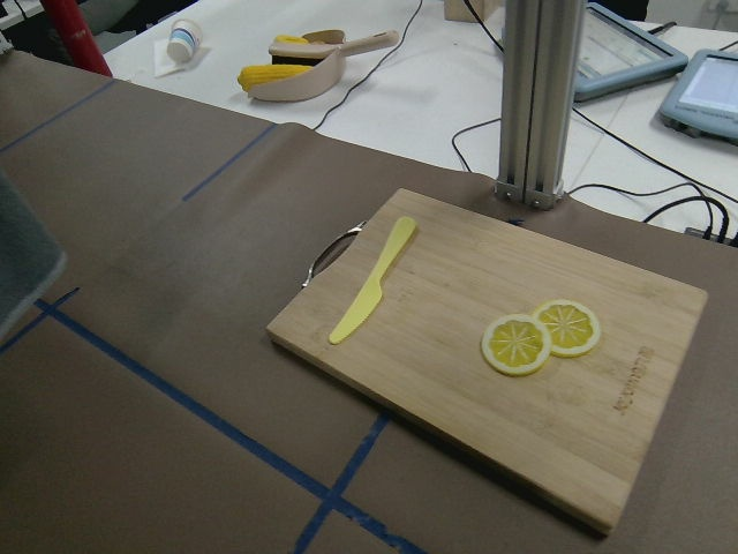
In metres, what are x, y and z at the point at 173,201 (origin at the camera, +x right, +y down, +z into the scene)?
(-0.260, -0.097, 0.703)

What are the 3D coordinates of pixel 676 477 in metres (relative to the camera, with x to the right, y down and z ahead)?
(0.221, 0.146, 0.384)

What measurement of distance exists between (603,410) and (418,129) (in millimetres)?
632

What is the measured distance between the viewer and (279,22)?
4.319 feet

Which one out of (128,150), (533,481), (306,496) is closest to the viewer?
(533,481)

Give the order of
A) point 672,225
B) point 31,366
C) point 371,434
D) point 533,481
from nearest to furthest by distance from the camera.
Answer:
point 533,481 → point 371,434 → point 31,366 → point 672,225

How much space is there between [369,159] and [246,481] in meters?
0.43

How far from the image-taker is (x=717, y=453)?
391mm

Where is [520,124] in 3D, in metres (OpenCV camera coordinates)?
(0.149, -0.150, 0.530)

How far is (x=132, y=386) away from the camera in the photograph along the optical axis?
510 mm

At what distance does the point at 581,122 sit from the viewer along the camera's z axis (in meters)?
0.87

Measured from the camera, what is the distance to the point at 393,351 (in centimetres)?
47.6

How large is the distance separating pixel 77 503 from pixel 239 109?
31.79 inches

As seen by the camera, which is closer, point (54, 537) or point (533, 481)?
point (533, 481)

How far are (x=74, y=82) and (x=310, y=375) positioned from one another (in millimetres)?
855

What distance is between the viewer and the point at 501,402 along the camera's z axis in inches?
16.89

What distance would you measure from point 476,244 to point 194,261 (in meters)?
0.32

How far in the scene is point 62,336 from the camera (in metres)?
0.57

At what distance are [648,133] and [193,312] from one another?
0.72 meters

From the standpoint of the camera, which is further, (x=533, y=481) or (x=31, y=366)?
(x=31, y=366)

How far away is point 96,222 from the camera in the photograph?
698 mm

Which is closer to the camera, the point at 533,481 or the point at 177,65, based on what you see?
the point at 533,481

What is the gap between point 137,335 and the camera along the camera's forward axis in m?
0.55
